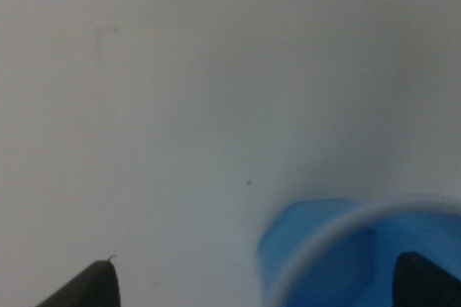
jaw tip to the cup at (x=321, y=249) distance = 6.0 cm
